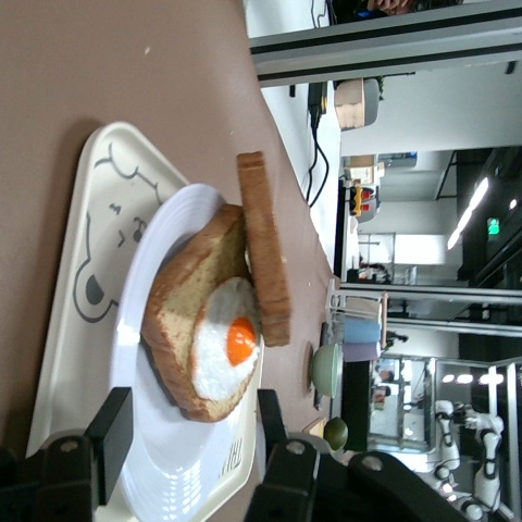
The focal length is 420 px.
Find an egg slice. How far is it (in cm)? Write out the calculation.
Location: (225, 332)
Opposite edges: (225, 281), (225, 398)
Size in the image = 398 - 281 = 117 px
Physical size ≈ 8.8 cm
Distance from the camera = focal length · physical size / size in the image = 420 · 8.8 / 117 = 31.6 cm
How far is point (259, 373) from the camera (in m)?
0.530
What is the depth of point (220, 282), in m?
0.292
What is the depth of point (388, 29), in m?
0.405
